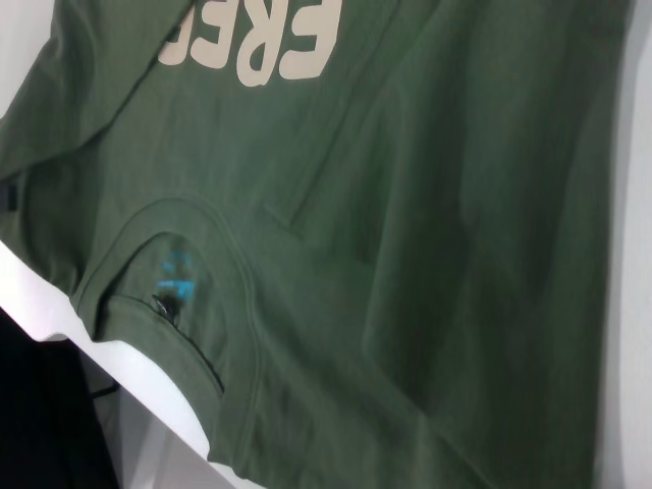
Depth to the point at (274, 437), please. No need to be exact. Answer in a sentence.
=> The point at (274, 437) is at a depth of 28 cm.
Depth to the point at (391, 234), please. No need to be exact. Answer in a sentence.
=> The point at (391, 234) is at a depth of 22 cm.
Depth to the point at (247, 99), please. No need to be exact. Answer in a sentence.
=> The point at (247, 99) is at a depth of 31 cm.
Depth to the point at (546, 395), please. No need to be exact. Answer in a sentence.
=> The point at (546, 395) is at a depth of 20 cm.
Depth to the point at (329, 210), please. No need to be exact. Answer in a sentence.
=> The point at (329, 210) is at a depth of 26 cm.
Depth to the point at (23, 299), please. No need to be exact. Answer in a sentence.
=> The point at (23, 299) is at a depth of 51 cm.
